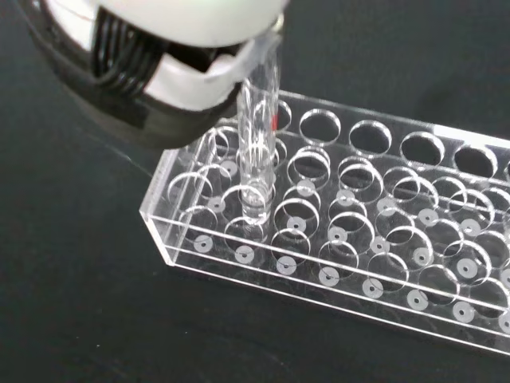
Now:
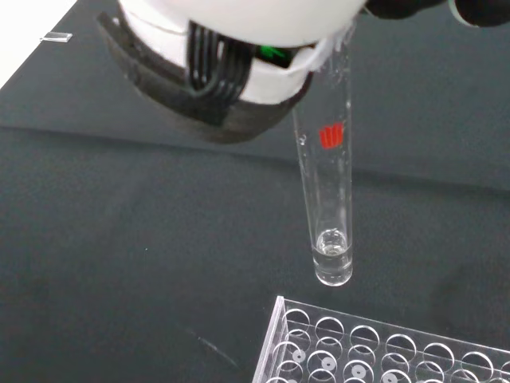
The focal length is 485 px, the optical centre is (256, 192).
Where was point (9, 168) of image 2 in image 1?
out of view
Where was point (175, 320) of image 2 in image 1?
[59, 122]
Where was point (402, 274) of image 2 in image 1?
[368, 76]
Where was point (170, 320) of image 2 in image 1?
[52, 122]
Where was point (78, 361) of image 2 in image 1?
out of view
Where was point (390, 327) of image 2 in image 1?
[356, 112]
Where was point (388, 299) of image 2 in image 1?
[348, 105]
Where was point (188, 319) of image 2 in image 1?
[77, 122]
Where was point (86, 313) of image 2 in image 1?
out of view
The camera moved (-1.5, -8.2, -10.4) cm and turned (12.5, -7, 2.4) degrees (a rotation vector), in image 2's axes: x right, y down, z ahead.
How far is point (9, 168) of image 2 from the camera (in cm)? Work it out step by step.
Match in image 1: out of view, so can't triangulate
Depth ≈ 56.4 cm
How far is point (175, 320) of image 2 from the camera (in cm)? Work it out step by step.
Match in image 1: (59, 122)
Lens distortion: small
Without the rotation = (59, 122) rotated by (-12.5, 7, -2.4) degrees = (126, 236)
Disparity in y = 236 - 320 = -84 px
Pixels from centre = 236 - 192 = 44 px
Depth = (focal length * move down - pixels from centre * move ahead) / disparity = (485 * (-8.2) - 44 * (-10.4)) / (-84) = (-3977 - (-457.6)) / (-84) = -3519.4 / (-84) = 41.9 cm
